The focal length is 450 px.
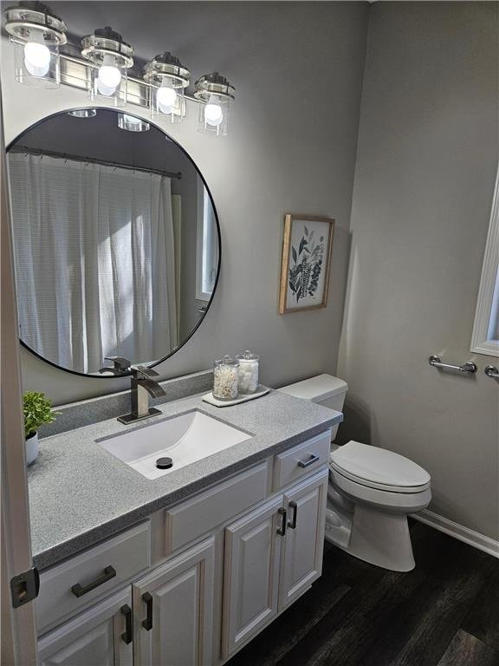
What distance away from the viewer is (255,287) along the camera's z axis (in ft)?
7.02

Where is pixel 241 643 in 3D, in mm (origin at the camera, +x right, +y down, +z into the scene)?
(-29, 1092, 1579)

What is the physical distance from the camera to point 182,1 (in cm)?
159

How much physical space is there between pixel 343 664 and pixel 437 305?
1667mm

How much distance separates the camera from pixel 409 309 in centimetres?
247

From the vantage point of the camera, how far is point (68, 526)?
102 centimetres

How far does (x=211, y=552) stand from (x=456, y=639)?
1.16 metres

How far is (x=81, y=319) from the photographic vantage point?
151cm

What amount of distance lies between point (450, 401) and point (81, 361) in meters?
1.85

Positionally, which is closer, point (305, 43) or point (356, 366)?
point (305, 43)

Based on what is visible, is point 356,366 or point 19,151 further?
point 356,366

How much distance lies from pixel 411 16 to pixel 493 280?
4.57 ft

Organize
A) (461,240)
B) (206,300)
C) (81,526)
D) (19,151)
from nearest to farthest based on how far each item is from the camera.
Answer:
1. (81,526)
2. (19,151)
3. (206,300)
4. (461,240)

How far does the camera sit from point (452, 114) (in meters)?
2.21

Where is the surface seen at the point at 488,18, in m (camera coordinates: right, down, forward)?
(1.09, -1.43, 2.05)

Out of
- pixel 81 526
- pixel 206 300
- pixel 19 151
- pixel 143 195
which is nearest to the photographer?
pixel 81 526

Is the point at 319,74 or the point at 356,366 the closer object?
the point at 319,74

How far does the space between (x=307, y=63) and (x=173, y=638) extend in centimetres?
237

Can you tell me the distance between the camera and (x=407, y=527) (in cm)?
217

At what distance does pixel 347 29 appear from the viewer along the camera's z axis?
230 cm

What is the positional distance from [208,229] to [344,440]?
5.49ft

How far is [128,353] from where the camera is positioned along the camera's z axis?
1.66 m

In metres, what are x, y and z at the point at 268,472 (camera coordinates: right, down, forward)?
(0.07, 0.47, 1.53)
